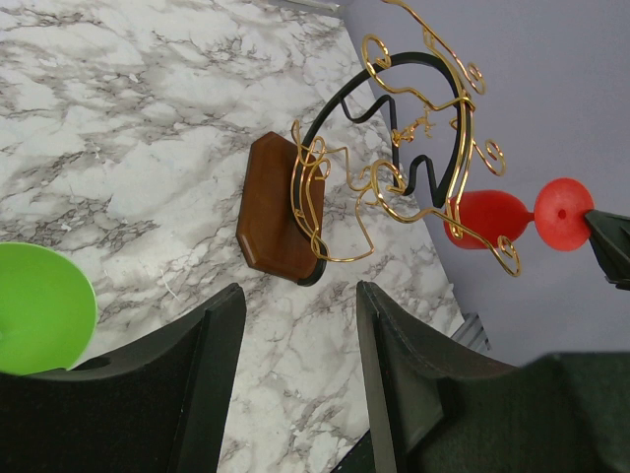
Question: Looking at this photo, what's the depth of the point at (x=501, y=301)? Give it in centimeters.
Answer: I'd say 81.5 cm.

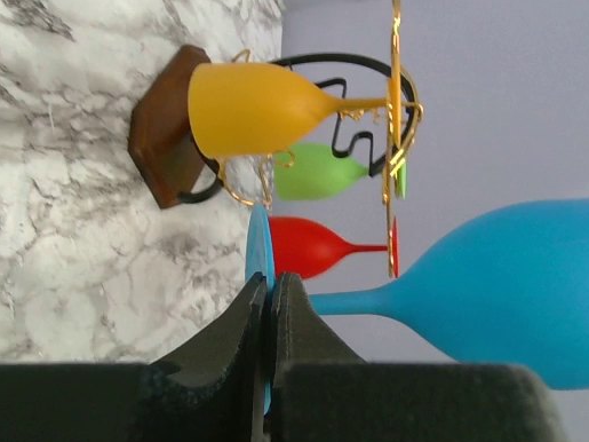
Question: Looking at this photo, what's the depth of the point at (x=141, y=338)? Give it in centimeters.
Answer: I'd say 50.1 cm.

